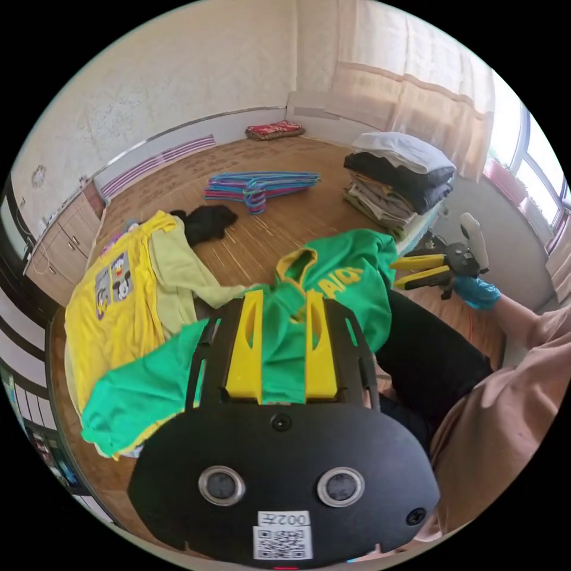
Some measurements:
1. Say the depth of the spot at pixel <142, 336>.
26.2 cm
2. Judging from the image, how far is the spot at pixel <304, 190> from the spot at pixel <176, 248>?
54.5 cm
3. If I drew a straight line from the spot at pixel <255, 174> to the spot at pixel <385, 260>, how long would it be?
53.3 cm
